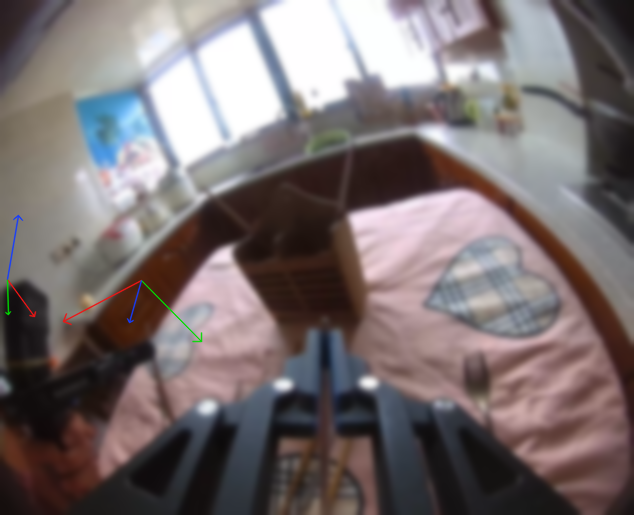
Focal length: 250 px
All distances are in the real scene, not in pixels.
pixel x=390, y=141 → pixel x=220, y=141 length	148 cm
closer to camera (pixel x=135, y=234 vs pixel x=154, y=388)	pixel x=154, y=388
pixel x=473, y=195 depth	46 cm
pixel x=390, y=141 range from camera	112 cm
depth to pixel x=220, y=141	186 cm
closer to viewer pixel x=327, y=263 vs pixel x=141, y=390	pixel x=327, y=263
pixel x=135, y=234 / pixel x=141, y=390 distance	108 cm
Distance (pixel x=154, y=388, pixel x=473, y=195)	74 cm
